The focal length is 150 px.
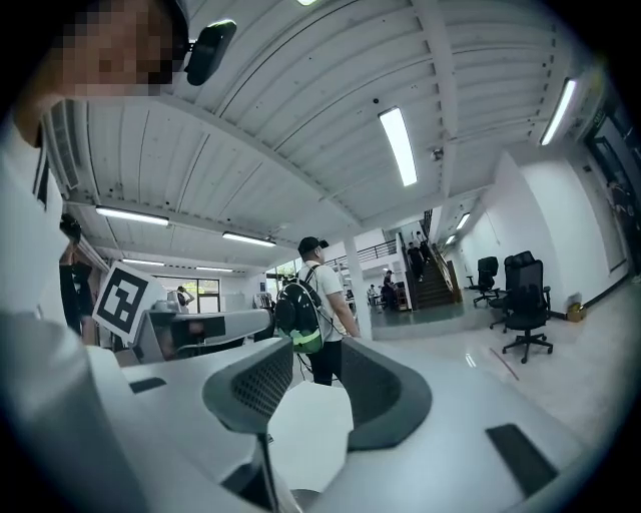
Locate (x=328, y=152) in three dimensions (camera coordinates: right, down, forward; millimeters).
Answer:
(114, -1438, 1701)

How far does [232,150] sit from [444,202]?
12.735ft

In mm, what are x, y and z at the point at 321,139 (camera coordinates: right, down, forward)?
(22, -1474, 1503)

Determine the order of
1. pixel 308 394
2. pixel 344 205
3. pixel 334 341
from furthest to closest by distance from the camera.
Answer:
pixel 344 205 > pixel 334 341 > pixel 308 394

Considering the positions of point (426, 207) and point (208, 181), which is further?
point (426, 207)

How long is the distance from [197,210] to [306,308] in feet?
9.163

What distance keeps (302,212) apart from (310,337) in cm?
262.8

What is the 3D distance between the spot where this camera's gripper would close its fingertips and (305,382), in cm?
73.4

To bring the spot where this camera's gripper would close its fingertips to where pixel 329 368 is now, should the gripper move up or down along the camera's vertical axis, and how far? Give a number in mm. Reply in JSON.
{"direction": "down", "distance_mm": 664}

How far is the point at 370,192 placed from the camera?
101.98 inches

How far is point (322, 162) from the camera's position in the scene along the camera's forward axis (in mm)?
1846

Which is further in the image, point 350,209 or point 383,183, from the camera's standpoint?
point 350,209

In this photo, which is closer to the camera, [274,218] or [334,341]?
[334,341]

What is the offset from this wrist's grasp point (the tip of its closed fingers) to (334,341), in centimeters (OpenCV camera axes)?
(10.2, 43.8, 79.8)

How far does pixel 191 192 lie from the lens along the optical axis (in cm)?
178.9

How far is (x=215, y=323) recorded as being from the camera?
0.130 m

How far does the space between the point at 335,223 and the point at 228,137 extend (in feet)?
9.199

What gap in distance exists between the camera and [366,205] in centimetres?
301.3

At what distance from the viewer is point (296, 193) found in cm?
238.8

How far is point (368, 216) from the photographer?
11.397 feet

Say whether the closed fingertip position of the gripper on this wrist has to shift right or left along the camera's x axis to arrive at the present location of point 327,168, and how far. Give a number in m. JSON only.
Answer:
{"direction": "right", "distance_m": 0.120}

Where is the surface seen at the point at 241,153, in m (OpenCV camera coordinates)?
(-0.933, -1.334, 1.480)

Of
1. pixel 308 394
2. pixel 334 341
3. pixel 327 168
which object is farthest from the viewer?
pixel 327 168

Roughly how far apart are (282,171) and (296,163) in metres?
0.277

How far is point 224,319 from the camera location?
0.451ft

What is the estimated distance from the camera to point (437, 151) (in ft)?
4.268

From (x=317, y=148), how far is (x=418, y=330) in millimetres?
3719
